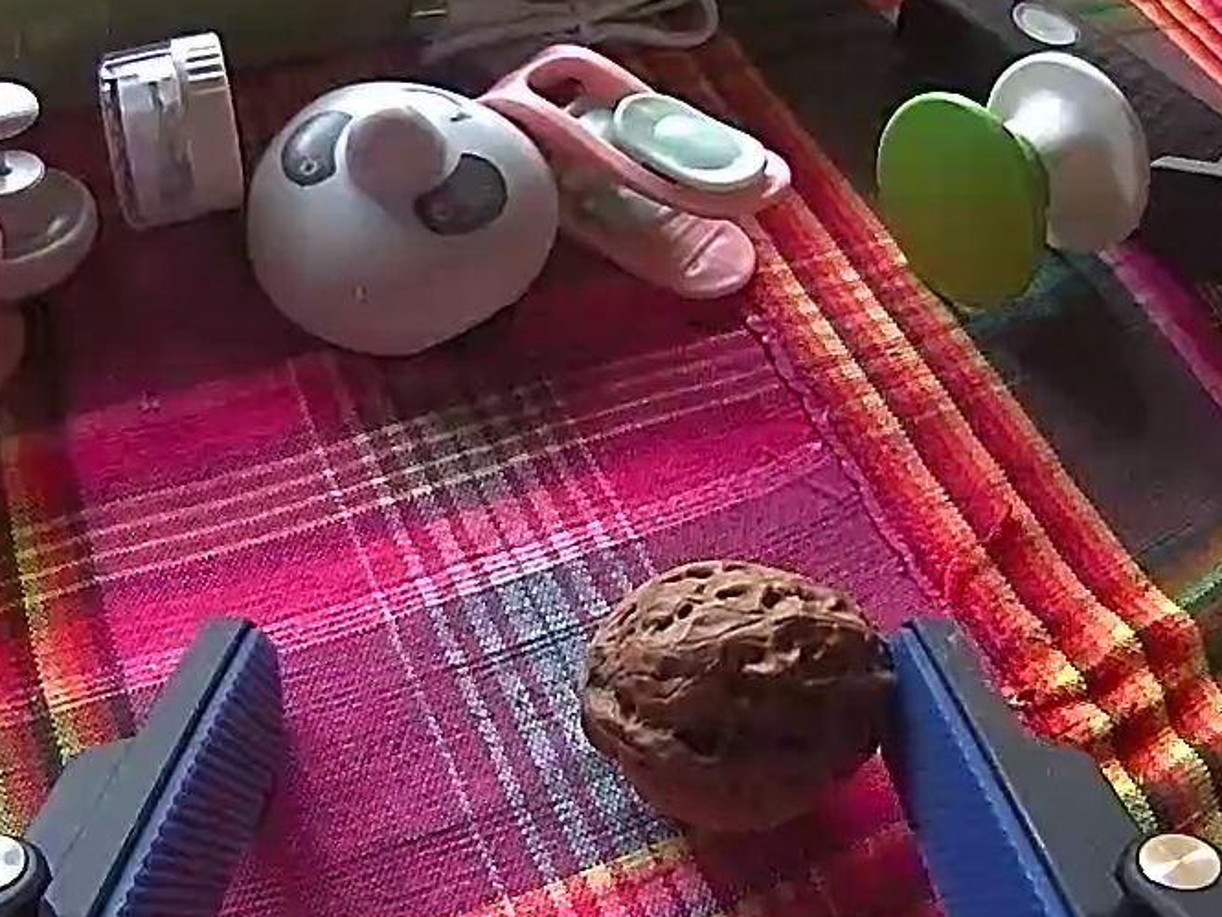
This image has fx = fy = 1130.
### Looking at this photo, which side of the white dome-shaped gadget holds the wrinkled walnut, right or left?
Right

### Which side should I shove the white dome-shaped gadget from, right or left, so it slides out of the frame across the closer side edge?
Right

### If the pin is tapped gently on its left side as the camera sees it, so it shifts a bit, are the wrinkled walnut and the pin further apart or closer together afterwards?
Closer together

